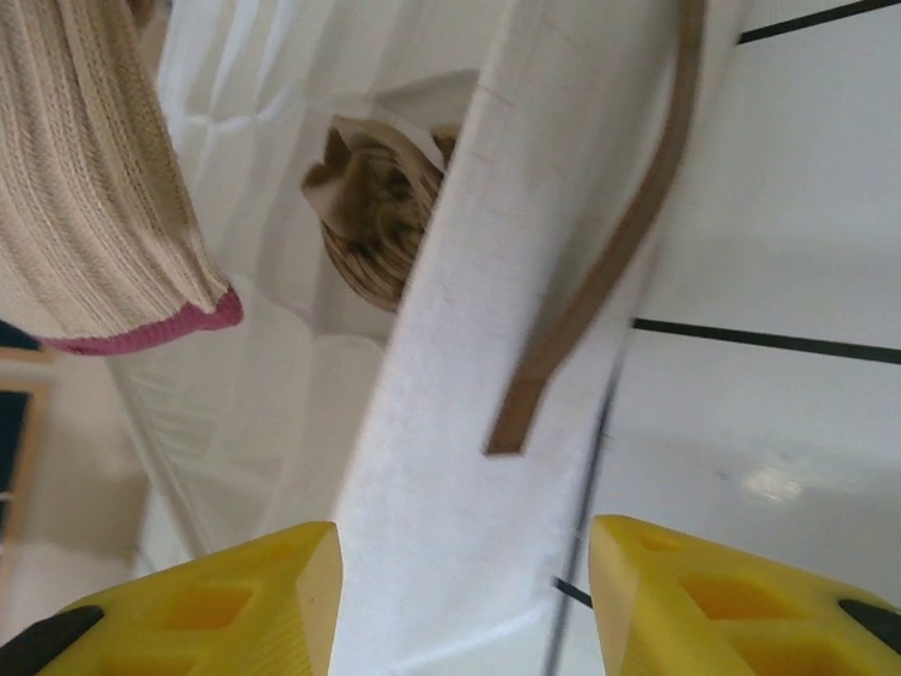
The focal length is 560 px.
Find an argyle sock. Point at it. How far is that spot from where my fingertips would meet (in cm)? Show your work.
Where the fingertips would meet: pixel (462, 549), depth ≈ 9.3 cm
Argyle sock: pixel (372, 213), depth ≈ 17.4 cm
Forward = object depth - fingertip depth = 17.4 - 9.3 = 8.1 cm
Right of the fingertips ≈ -2.6 cm
Down from the fingertips ≈ -7.5 cm
Straight-line distance = √(forward² + right² + down²) = √(8.1² + (-2.6)² + (-7.5)²) = 11.3 cm
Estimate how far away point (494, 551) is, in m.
0.176
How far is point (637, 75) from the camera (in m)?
0.145
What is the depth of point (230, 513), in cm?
22.8
